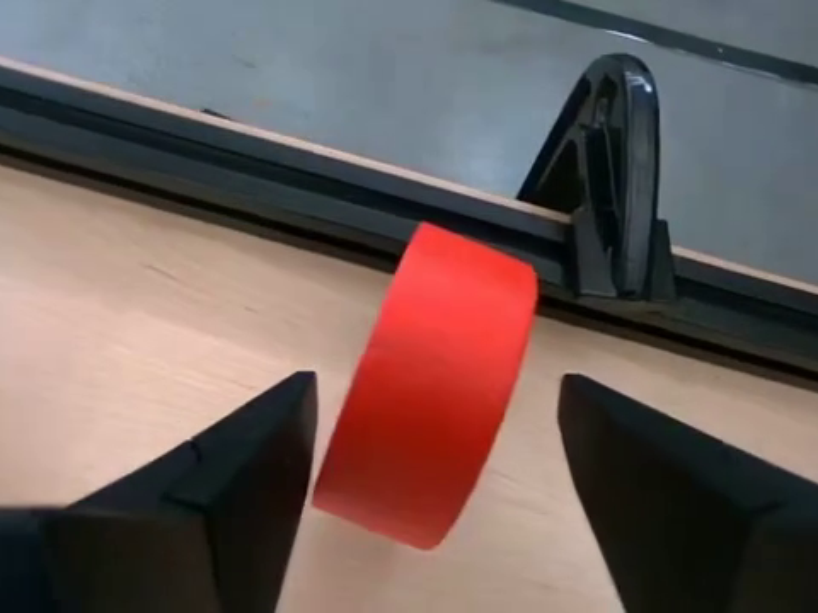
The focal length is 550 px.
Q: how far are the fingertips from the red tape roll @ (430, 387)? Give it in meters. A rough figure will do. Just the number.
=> 0.02
